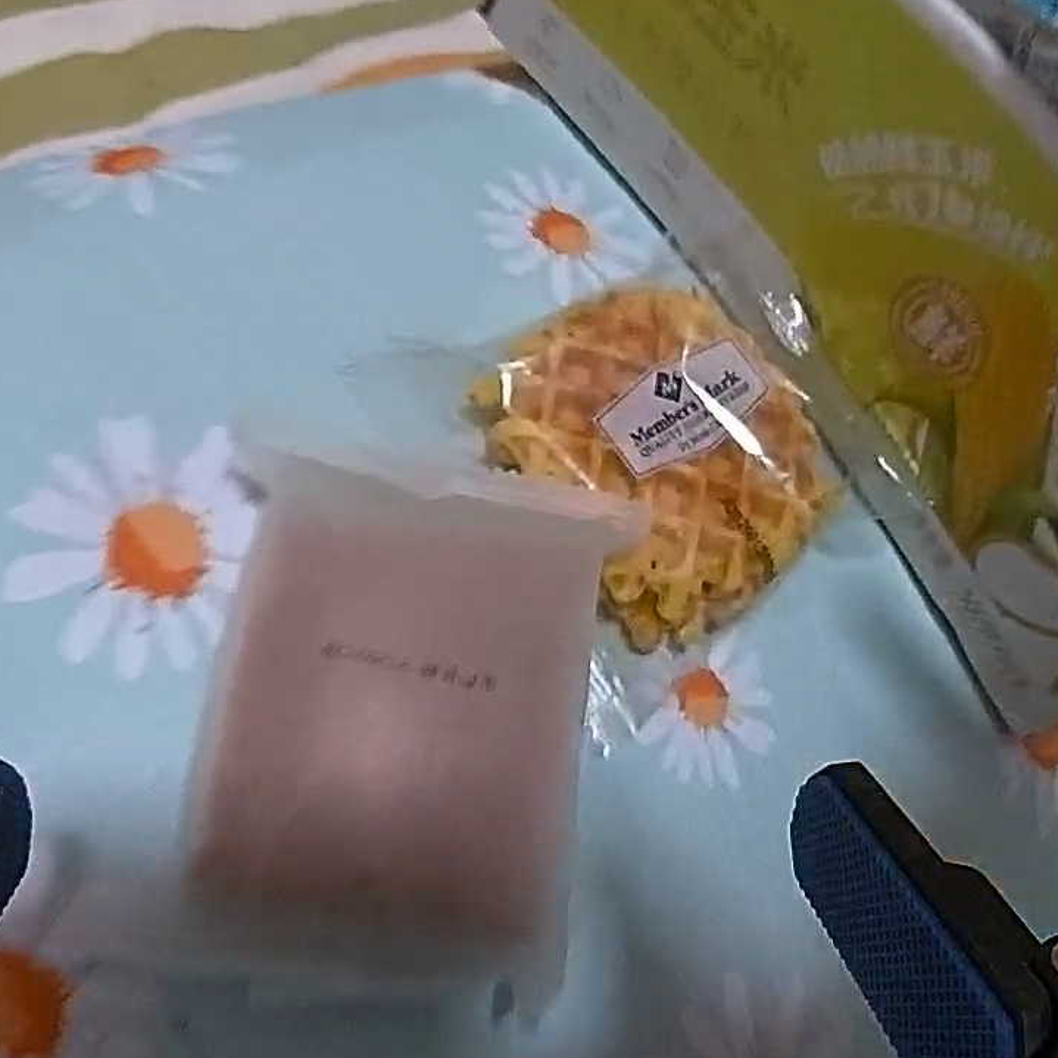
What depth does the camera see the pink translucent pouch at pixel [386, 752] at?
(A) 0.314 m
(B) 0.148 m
(B)
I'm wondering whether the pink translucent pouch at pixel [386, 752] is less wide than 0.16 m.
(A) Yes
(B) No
(A)
